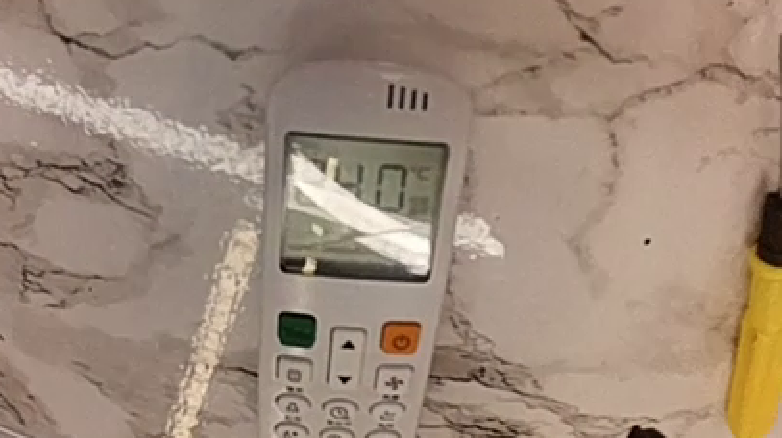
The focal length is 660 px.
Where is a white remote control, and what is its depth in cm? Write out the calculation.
Position in the image: (354, 283)
Endpoints: (262, 287), (444, 294)
Apparent size = √((444 - 262)² + (294 - 287)²) = 182 px
True size ≈ 4.5 cm
Distance from the camera = focal length × true size / apparent size = 660 × 4.5 / 182 = 16.3 cm
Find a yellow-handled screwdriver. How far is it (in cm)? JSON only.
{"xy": [765, 312], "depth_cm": 16.6}
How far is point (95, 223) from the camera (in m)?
0.180
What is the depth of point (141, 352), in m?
0.196
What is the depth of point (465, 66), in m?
0.158
